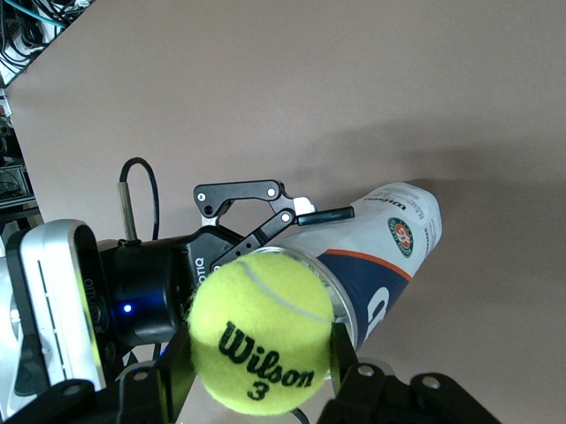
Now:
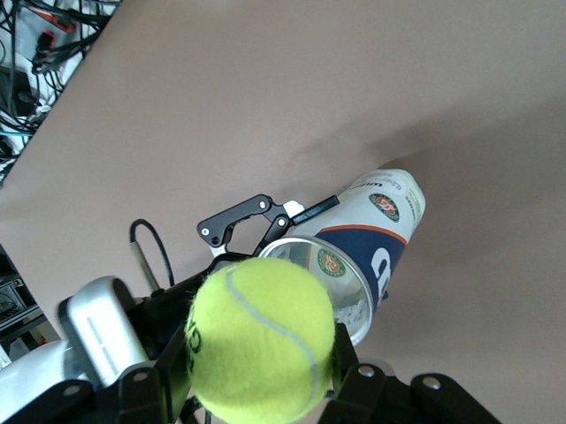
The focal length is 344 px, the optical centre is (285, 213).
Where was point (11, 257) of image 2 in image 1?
[19, 143]
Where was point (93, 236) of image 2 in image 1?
[100, 150]
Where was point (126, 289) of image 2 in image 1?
[93, 237]
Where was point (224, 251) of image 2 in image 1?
[214, 223]
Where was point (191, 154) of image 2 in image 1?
[217, 100]
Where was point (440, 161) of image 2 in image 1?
[472, 194]
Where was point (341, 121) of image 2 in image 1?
[382, 117]
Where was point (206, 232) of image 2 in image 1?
[202, 198]
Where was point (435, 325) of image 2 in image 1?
[405, 351]
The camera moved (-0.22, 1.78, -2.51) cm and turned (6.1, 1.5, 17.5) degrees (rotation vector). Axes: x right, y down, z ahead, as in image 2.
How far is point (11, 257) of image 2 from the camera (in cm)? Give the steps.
Same point in image 1: (19, 143)
Lens distortion: small
Without the rotation = (19, 143) rotated by (-6.1, -1.5, -17.5) degrees = (2, 264)
Disparity in x = 2 − 11 = -9 px, too small to triangulate
Estimated depth ≈ 103.2 cm
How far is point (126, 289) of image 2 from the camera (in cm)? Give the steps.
Same point in image 1: (93, 237)
Lens distortion: small
Without the rotation = (93, 237) rotated by (-6.1, -1.5, -17.5) degrees = (99, 335)
Disparity in y = 335 − 289 = 46 px
Pixels from centre = 335 − 213 = 122 px
Depth = (focal length × move down − pixels from centre × move ahead) ÷ disparity = (344 × 1.78 − 122 × (-2.51)) ÷ 46 = (612.32 − (-306.22)) ÷ 46 = 918.54 ÷ 46 = 20.0 cm
